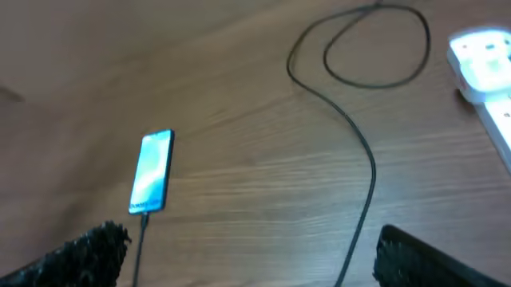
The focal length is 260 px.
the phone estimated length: 15.9 cm
